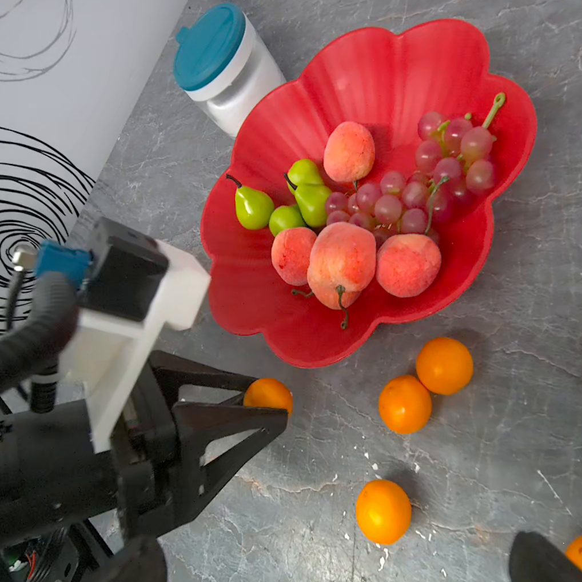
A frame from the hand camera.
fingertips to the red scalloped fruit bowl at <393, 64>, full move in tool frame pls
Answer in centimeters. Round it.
It's 5 cm to the right, 13 cm up and 29 cm forward in the gripper's frame.
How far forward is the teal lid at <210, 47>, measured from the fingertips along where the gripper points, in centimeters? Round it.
36 cm more.
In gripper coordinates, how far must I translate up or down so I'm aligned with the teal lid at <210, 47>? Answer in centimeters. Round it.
For the arm to point straight at the teal lid at <210, 47>, its up/down shift in gripper coordinates is 15 cm up.
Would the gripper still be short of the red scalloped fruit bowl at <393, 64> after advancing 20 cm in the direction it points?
Yep.
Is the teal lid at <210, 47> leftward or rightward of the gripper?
Should be left.
